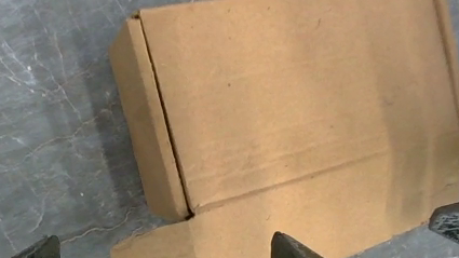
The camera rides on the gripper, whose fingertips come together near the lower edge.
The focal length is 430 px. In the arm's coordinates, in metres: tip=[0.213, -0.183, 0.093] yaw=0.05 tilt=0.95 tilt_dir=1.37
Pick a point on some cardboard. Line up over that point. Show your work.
Cardboard: pixel (299, 111)
Spot straight below the gripper: (130, 239)
Error right in the picture: about 0.078 m
Error up in the picture: about 0.061 m
Picture right, in the arm's axes = (cos(yaw), sin(yaw)) = (cos(0.05), sin(0.05)) = (0.999, 0.050)
Picture up, in the arm's axes = (-sin(yaw), cos(yaw)) = (-0.050, 0.999)
Move = error right * picture right + error up * picture up = 0.078 * (0.999, 0.050) + 0.061 * (-0.050, 0.999) = (0.075, 0.065) m
Target = tip + move = (0.213, -0.183) + (0.075, 0.065) = (0.288, -0.118) m
Distance to move = sqrt(0.075^2 + 0.065^2) = 0.099 m
Lined up before moving (within 0.02 m)? 0.099 >= 0.02, so no
